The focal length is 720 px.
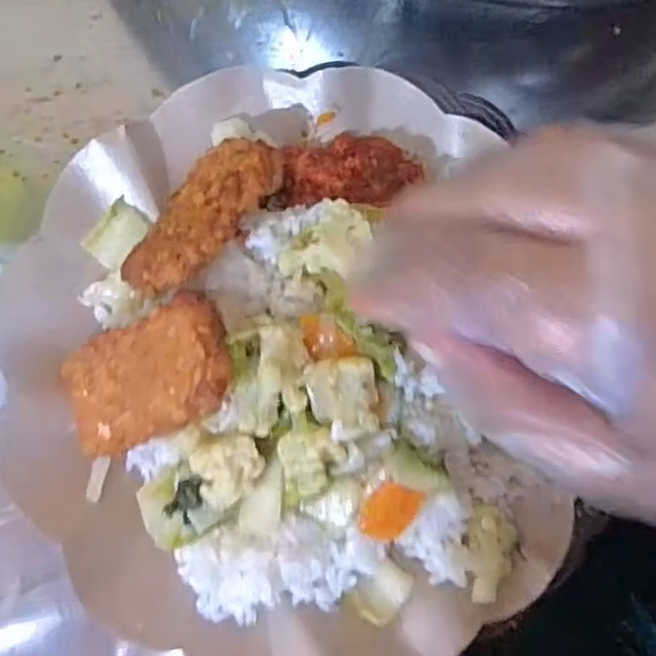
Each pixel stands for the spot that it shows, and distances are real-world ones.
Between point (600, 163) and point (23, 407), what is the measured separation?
0.642ft

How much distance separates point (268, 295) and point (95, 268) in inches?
2.62

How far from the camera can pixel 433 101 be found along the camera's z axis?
27.9 centimetres

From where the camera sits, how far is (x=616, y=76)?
0.42 meters

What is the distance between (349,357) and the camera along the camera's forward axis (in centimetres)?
23.8

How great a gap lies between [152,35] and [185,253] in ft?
0.79

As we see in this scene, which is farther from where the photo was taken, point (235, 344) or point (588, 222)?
point (235, 344)

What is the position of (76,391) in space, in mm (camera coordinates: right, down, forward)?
(-88, 23, 244)

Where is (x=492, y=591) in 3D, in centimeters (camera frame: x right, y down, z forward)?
(5.8, 9.7, 25.9)

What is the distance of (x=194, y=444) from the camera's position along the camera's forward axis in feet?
0.79

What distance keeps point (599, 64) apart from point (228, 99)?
242 mm

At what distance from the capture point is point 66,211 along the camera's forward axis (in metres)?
0.25

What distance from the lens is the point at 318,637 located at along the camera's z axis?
251 millimetres

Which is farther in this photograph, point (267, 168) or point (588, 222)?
point (267, 168)

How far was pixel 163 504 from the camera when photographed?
24.8 centimetres

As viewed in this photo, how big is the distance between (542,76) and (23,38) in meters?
0.37

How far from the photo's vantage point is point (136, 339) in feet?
0.75

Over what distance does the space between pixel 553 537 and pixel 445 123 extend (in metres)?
0.16

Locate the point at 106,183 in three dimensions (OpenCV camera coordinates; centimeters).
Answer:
(-8.1, -5.1, 25.7)

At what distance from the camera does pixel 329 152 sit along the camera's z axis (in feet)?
0.88
